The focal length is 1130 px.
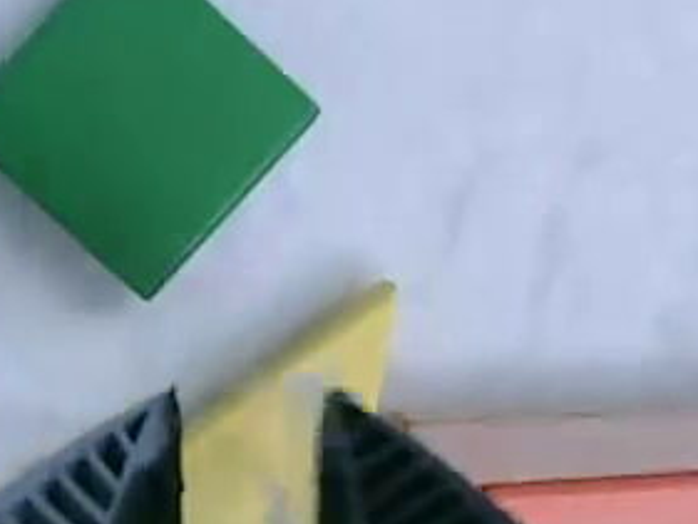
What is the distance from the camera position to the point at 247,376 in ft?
0.513

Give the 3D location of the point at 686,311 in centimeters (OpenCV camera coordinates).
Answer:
(4.8, 0.7, 17.0)

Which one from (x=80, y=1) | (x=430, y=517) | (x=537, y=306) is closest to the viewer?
(x=430, y=517)

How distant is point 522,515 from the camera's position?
16.3cm

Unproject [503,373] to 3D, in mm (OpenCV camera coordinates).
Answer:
(22, 16, 165)

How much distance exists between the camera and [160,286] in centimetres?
14.8

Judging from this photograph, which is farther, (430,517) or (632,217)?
(632,217)

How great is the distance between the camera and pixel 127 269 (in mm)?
146

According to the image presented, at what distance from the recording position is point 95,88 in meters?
0.142

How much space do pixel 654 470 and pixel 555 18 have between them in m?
0.065

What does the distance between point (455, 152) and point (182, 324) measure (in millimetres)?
45

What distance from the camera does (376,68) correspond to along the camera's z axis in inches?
6.13

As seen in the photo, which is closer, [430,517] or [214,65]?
[430,517]

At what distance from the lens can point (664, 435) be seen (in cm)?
17.0

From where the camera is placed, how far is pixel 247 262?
155mm

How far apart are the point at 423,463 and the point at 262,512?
3.9 cm

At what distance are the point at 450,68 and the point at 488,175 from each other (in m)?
0.016

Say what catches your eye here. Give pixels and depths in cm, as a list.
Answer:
- green square [140, 110]: 14.3 cm
